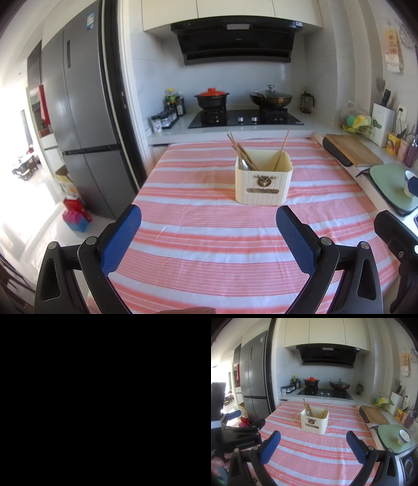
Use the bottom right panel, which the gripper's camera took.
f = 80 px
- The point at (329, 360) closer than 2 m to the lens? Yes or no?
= yes
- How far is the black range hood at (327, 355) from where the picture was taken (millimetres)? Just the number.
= 1034
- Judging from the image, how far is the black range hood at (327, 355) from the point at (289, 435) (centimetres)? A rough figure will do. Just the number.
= 119
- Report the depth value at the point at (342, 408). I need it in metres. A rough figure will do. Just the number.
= 0.84
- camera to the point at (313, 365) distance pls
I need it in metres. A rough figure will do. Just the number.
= 1.30
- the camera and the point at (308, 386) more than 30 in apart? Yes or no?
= yes
